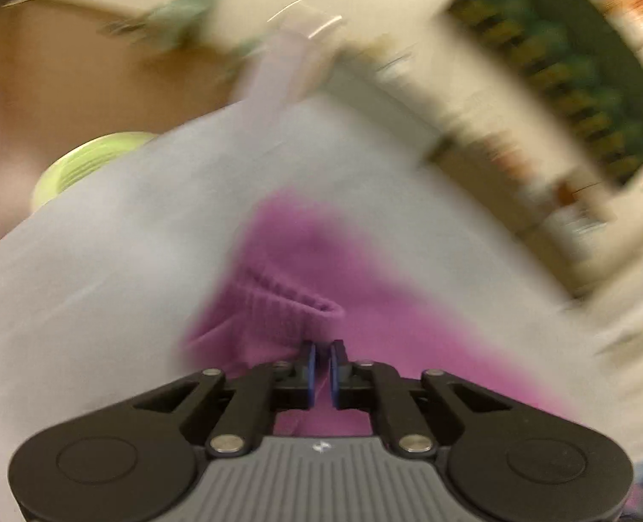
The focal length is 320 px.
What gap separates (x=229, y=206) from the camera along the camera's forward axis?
0.29m

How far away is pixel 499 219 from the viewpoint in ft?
4.71

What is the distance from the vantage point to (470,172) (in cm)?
136.7

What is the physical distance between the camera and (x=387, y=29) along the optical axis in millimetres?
1387

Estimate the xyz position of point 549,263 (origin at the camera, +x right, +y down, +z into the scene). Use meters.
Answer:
(1.254, -0.006, 1.429)

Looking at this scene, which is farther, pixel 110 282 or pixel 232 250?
pixel 232 250

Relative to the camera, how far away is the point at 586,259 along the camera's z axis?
1314mm

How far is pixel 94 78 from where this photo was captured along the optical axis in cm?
108.1

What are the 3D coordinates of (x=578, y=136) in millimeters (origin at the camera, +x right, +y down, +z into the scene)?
(1436, -725, 1245)

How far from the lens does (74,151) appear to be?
445 millimetres

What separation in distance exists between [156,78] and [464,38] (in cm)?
162.3

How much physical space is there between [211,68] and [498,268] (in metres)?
1.88

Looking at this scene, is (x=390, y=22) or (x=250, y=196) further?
(x=390, y=22)

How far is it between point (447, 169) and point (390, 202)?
114.3 cm

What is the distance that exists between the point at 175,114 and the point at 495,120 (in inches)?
65.21

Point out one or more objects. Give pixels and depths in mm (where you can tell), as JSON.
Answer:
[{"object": "pale lilac tumbler", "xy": [278, 60], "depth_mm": 282}, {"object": "garment", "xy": [286, 298]}, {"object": "green laundry basket", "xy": [86, 166], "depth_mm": 481}]

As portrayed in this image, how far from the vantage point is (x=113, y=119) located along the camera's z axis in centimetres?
98.9

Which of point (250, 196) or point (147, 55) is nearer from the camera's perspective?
point (250, 196)
